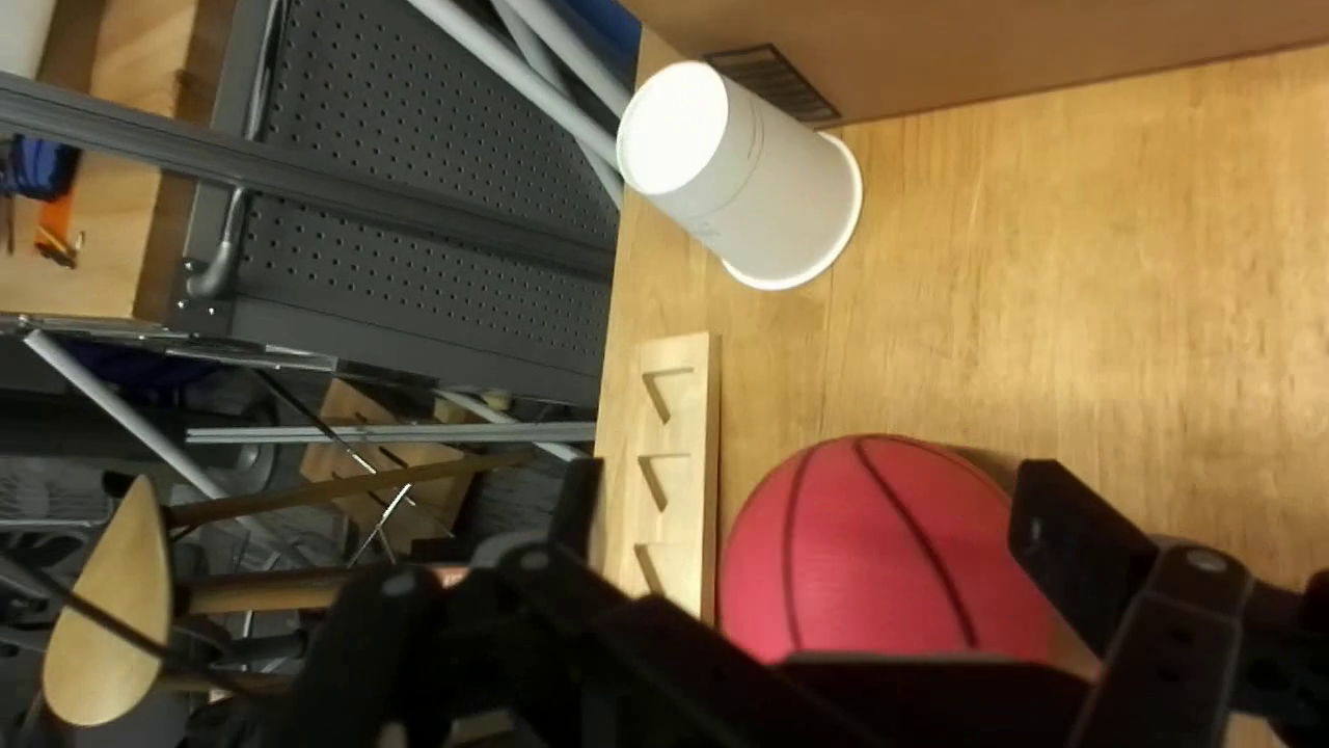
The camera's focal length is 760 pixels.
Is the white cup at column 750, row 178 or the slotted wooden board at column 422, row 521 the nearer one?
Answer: Should be the white cup.
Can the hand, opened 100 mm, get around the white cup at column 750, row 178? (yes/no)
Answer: Yes.
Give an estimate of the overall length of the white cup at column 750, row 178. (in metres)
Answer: 0.130 m or so.
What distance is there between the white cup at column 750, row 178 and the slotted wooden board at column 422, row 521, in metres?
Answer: Roughly 1.489 m.
